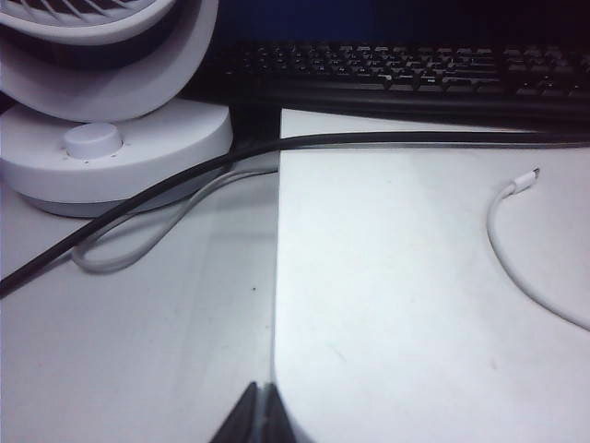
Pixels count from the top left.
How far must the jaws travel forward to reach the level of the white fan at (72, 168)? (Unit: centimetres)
21.5 cm.

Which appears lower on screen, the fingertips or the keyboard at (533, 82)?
The fingertips.

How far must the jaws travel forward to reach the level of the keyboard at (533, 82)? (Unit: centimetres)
29.2 cm.

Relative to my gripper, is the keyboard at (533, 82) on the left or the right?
Right.

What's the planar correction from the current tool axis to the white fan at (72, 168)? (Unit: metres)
Left by 0.157 m and down by 0.032 m.

